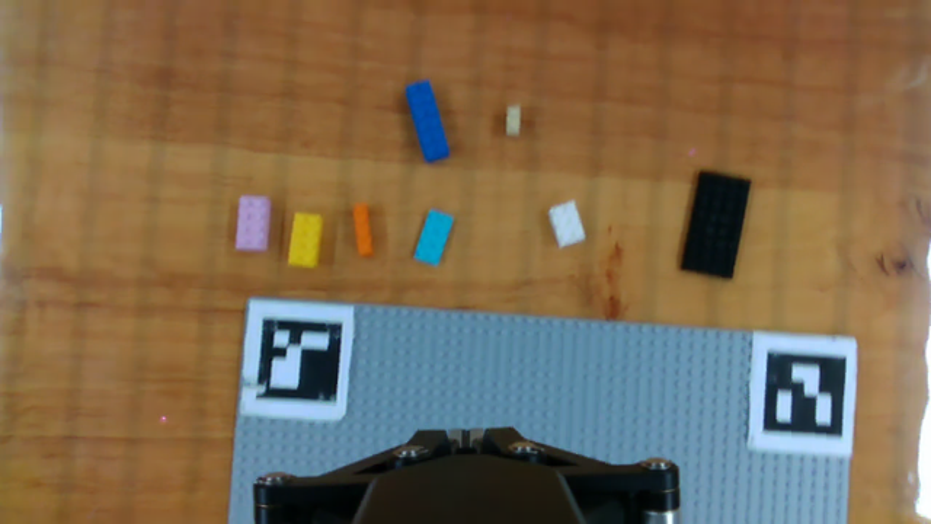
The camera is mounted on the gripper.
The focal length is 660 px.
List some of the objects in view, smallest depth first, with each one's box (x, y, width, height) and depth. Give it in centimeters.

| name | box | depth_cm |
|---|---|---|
| yellow lego brick | [288, 213, 35, 55] | 41.1 |
| pink lego brick | [236, 195, 35, 57] | 41.1 |
| orange lego brick | [353, 204, 21, 52] | 41.1 |
| white lego brick | [506, 105, 15, 32] | 41.2 |
| gray lego baseplate | [228, 306, 622, 218] | 41.2 |
| black white fiducial marker | [748, 332, 109, 125] | 41.3 |
| blue lego brick | [406, 80, 43, 83] | 41.3 |
| white lego brick | [548, 201, 37, 48] | 41.4 |
| black white fiducial marker | [240, 298, 113, 123] | 41.4 |
| blue lego brick | [415, 210, 39, 56] | 41.6 |

